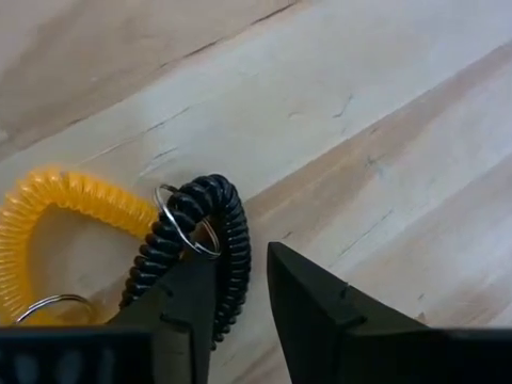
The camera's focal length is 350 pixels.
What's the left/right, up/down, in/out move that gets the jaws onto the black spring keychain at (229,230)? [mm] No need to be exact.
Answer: 5 millimeters to the left, 13 millimeters up and 9 millimeters back
